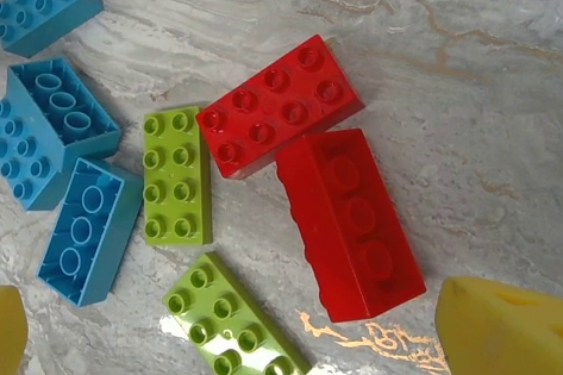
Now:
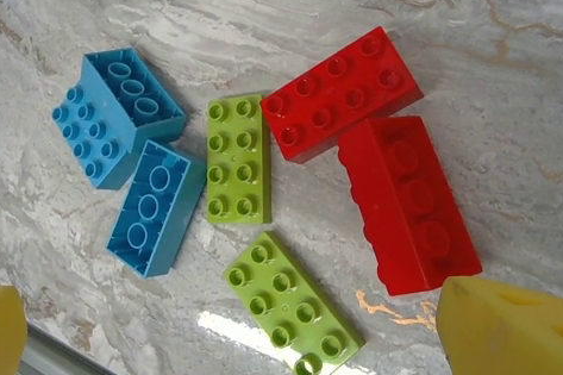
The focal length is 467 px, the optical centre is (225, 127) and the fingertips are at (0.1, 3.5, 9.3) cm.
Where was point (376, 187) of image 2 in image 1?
[315, 207]
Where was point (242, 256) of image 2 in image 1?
[182, 280]
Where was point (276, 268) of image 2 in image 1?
[217, 292]
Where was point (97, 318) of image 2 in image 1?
[33, 349]
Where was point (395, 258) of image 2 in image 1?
[336, 283]
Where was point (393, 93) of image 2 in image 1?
[332, 106]
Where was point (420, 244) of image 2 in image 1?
[361, 267]
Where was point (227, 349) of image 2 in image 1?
out of view
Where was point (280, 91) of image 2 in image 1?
[216, 104]
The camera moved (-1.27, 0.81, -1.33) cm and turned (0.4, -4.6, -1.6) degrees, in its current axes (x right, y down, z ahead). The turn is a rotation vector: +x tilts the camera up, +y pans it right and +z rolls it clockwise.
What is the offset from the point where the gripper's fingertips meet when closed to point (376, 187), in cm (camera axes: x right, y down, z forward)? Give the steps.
Match in image 1: (315, 207)
Lens distortion: small
Corrected for the turn = (315, 207) rotated by (-0.4, 4.6, 1.6) degrees = (352, 215)
Disparity in y = 215 − 187 = 28 px
Pixels from centre = 215 − 127 = 88 px
Depth = (focal length × move down − pixels from centre × move ahead) / disparity = (467 × 0.81 − 88 × (-1.33)) / 28 = (378.27 − (-117.04)) / 28 = 495.31 / 28 = 17.7 cm
Right of the camera = (x − centre x) × depth / focal length = (376 − 225) × 17.7 / 467 = 5.7 cm
Down from the camera = (y − centre y) × depth / focal length = (187 − 127) × 17.7 / 467 = 2.3 cm
Offset = (right, down, depth) − fingertips = (5.7, 2.3, 17.7) − (0.1, 3.5, 9.3) = (5.6, -1.2, 8.4) cm
Between the fingers? no
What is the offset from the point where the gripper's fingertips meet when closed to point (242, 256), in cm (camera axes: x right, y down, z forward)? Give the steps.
Match in image 1: (182, 280)
Lens distortion: small
Corrected for the turn = (182, 280) rotated by (-0.4, 4.6, 1.6) degrees = (215, 282)
Disparity in x = 215 − 242 = -27 px
Pixels from centre = 215 − 225 = -10 px
Depth = (focal length × move right − pixels from centre × move ahead) / disparity = (467 × (-1.27) − (-10) × (-1.33)) / (-27) = (-593.09 − 13.3) / (-27) = -606.39 / (-27) = 22.5 cm
Right of the camera = (x − centre x) × depth / focal length = (242 − 225) × 22.5 / 467 = 0.8 cm
Down from the camera = (y − centre y) × depth / focal length = (256 − 127) × 22.5 / 467 = 6.2 cm
Offset = (right, down, depth) − fingertips = (0.8, 6.2, 22.5) − (0.1, 3.5, 9.3) = (0.7, 2.7, 13.2) cm
Between the fingers? no
